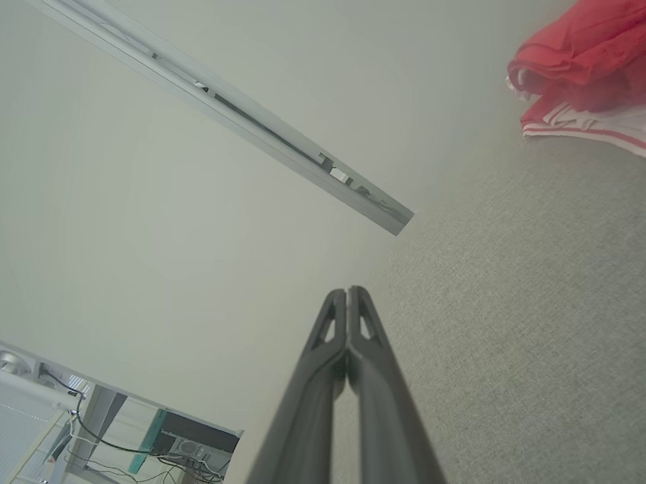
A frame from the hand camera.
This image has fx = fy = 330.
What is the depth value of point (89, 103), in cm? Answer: Measured from the camera, point (89, 103) is 72.9 cm away.
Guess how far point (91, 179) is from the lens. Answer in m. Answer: Point (91, 179) is at a depth of 0.803 m.
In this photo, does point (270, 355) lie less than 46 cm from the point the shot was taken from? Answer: no
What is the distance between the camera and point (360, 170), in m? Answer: In this image, the depth of point (360, 170) is roughly 0.763 m.
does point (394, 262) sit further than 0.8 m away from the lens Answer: no
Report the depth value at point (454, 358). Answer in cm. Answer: Point (454, 358) has a depth from the camera of 23.3 cm.
